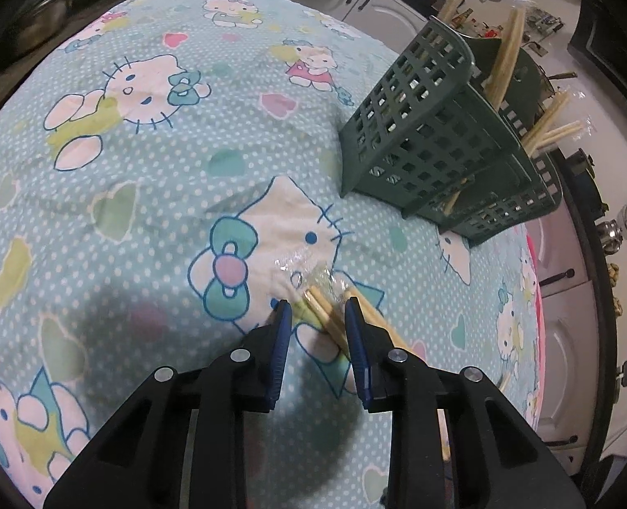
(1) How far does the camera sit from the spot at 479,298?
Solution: ~0.207 m.
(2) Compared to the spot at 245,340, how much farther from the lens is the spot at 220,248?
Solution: ~0.023 m.
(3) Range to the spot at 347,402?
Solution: ~0.116 m.
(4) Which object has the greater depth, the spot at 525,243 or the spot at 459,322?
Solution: The spot at 525,243.
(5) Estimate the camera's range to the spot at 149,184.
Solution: ~0.104 m.
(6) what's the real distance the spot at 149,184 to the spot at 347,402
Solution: ~0.152 m.
